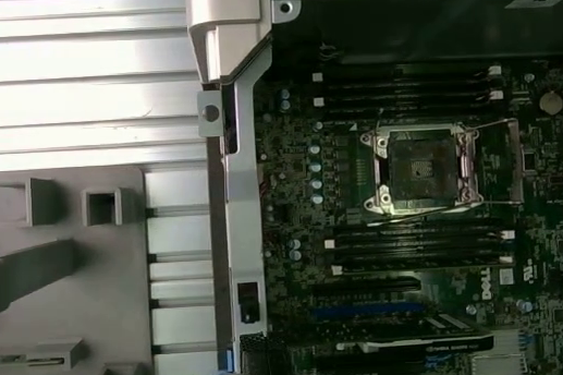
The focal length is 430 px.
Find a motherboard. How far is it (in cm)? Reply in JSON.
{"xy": [421, 185], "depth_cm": 36.2}
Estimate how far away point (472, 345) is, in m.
0.291
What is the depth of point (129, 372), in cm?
35.7
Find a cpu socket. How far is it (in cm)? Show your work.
Pixel: (425, 162)
Edge pixels: (374, 172), (474, 166)
Size in the image = √((474 - 374)² + (172 - 166)²) = 100 px
Real size ≈ 8.4 cm
Distance from the camera = focal length · real size / size in the image = 430 · 8.4 / 100 = 36.1 cm
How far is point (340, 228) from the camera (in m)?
0.357
